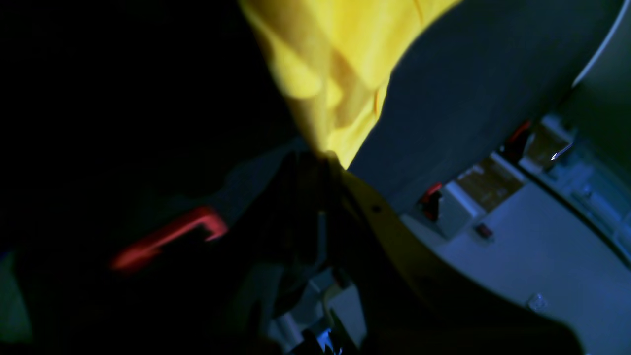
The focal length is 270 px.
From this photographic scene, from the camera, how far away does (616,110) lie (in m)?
0.449

